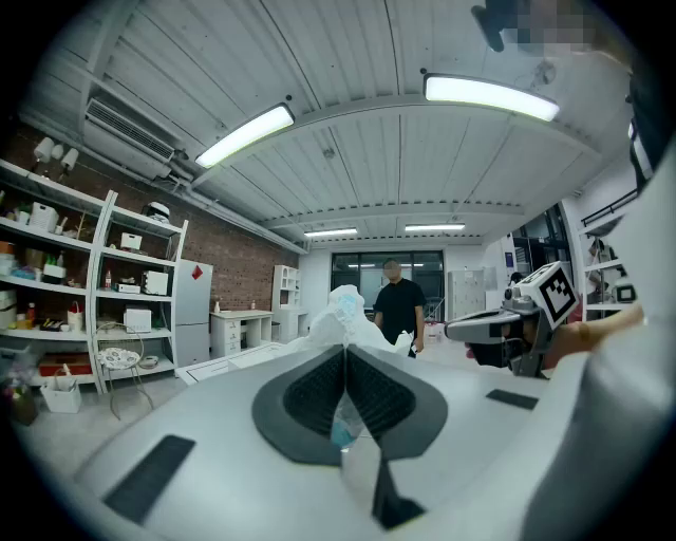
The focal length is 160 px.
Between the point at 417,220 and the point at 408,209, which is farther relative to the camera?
the point at 417,220

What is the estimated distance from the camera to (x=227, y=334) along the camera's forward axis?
7.270 feet

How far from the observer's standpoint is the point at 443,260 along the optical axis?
435.9cm

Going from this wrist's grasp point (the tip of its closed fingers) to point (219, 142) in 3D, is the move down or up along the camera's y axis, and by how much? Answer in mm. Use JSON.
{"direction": "up", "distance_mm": 1229}

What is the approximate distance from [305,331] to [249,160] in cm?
452.0

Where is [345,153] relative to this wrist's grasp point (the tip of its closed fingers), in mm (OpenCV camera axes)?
(44, -1498, 1630)

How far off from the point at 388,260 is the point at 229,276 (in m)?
3.036

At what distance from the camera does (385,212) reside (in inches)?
111.27

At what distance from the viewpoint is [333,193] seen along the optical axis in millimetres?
2623

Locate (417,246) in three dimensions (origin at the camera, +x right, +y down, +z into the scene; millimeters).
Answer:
(2249, -666, 4442)

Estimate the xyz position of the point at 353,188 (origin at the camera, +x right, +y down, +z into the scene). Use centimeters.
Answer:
(19.1, -133.1, 246.3)

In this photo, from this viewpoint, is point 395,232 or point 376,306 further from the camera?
point 395,232

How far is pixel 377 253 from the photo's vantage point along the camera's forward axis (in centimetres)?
500.5

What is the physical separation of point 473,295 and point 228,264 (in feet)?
18.998

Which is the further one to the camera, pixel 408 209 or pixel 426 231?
pixel 426 231

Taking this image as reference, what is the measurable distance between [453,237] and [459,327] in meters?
5.178

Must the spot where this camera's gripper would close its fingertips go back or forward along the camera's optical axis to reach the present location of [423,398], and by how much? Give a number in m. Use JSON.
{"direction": "back", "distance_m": 0.058}

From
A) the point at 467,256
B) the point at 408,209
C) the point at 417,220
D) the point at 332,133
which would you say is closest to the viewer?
the point at 332,133

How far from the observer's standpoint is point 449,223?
8.873 ft

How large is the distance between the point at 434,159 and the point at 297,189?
2.126m

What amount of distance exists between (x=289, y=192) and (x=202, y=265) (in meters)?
1.826

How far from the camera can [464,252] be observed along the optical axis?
408.1 centimetres

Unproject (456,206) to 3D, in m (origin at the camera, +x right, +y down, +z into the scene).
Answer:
(2.144, -1.169, 2.488)

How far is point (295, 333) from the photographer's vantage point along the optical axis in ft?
13.043

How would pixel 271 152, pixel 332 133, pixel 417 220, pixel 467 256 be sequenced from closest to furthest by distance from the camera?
pixel 332 133, pixel 271 152, pixel 417 220, pixel 467 256

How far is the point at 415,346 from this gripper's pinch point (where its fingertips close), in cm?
163.6

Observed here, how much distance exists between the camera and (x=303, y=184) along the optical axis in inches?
92.79
